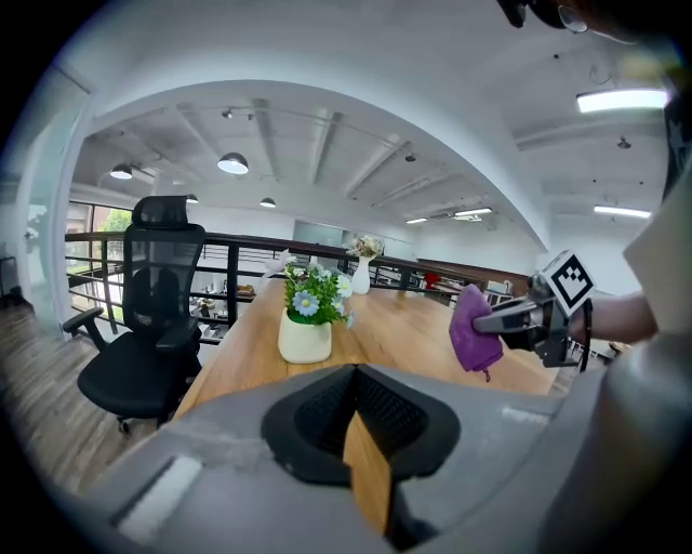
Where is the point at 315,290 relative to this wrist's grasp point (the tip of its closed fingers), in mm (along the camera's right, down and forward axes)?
(-64, -36, 153)

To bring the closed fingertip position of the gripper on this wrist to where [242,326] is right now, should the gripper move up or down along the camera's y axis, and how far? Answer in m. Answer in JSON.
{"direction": "down", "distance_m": 0.061}

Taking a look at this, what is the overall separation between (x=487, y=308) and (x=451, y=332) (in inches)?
2.86

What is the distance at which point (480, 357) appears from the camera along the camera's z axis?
0.670ft

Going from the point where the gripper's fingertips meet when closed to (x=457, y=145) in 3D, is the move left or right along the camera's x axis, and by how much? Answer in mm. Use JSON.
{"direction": "right", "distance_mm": 1082}

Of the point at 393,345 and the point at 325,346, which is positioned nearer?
the point at 325,346

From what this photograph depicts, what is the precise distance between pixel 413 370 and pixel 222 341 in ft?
1.322

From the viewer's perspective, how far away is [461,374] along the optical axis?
0.288 meters

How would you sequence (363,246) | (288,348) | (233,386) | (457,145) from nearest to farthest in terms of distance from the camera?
(233,386)
(288,348)
(363,246)
(457,145)

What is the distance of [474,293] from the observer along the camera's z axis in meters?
0.243

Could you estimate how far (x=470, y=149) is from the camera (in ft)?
4.078

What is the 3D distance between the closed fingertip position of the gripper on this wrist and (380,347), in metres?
0.297

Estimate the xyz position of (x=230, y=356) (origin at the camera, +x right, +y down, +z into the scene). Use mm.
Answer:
(-217, 141, 245)

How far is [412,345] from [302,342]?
294mm

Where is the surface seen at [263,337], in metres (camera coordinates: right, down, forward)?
(-0.194, 0.130, 0.333)

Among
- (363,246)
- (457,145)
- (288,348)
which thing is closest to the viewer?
(288,348)

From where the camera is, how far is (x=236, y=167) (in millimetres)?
2065

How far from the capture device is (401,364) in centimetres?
32.0

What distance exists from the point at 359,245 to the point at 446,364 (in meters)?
0.628

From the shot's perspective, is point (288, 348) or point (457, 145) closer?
point (288, 348)

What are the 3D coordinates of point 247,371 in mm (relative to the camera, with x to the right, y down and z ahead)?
(-169, 152, 223)

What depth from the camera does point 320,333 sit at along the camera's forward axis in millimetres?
286

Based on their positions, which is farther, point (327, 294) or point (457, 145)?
point (457, 145)

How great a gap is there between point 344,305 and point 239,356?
1.433 ft

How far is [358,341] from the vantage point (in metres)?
0.393

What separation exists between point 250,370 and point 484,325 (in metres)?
0.384

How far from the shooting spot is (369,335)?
431 millimetres
